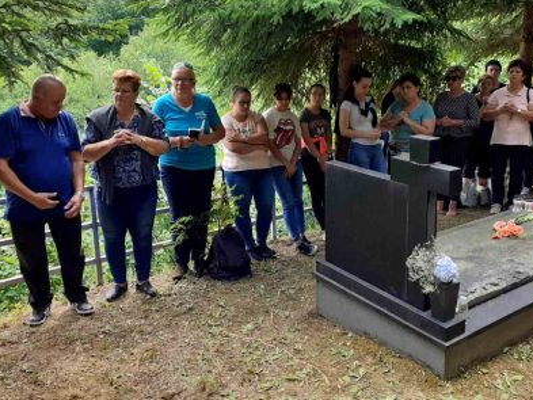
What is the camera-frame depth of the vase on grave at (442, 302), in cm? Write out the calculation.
Opposite edges: (444, 282), (444, 322)
Physical size across the view ≈ 24.8 cm
Size in pixels = 322 - 282 = 40 px
Focal length ≈ 490 px
Depth = focal length × physical size / size in pixels = 490 × 24.8 / 40 = 303.8 cm
